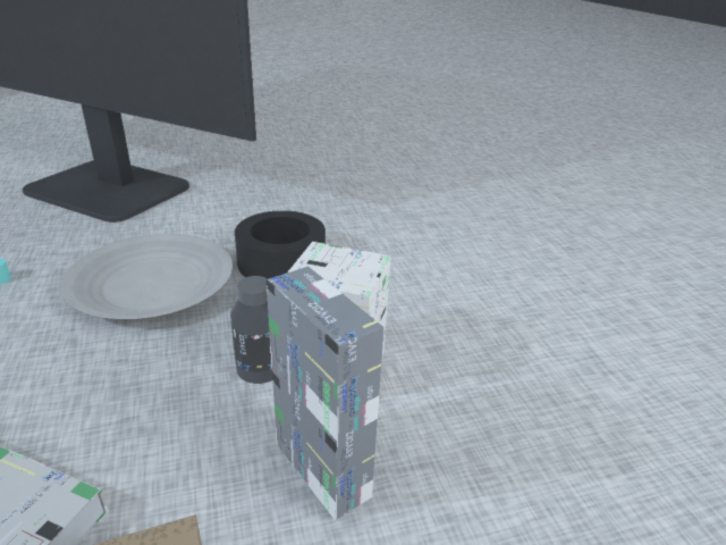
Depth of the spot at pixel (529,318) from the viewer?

Maybe 64.4 centimetres.

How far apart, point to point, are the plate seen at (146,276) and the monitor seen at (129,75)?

My estimate is 29.4 centimetres.

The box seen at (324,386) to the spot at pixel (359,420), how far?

~3.8 centimetres

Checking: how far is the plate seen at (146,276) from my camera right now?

Looks like 68.2 centimetres.

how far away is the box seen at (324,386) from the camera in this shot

Close to 35.8 centimetres.

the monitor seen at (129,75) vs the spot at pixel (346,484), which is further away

The monitor seen at (129,75) is more distant.

